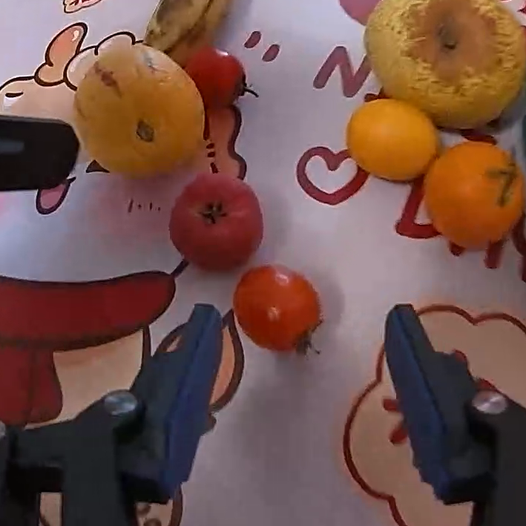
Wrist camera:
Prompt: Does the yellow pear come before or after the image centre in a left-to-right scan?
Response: after

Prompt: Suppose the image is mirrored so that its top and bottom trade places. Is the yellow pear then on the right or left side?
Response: right

